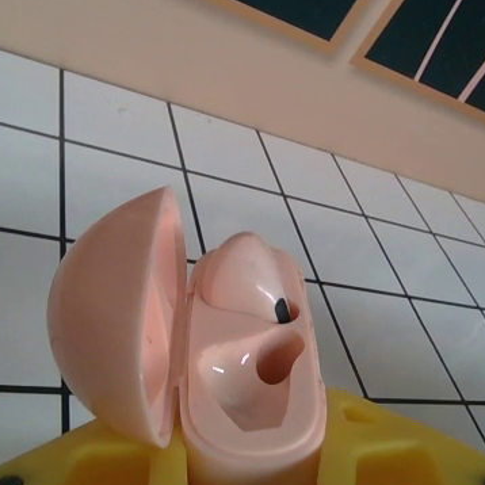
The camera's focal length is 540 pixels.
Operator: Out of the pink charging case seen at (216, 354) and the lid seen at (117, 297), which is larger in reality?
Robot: The pink charging case
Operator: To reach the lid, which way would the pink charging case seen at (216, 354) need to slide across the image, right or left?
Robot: Left
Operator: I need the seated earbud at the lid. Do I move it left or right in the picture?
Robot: Left
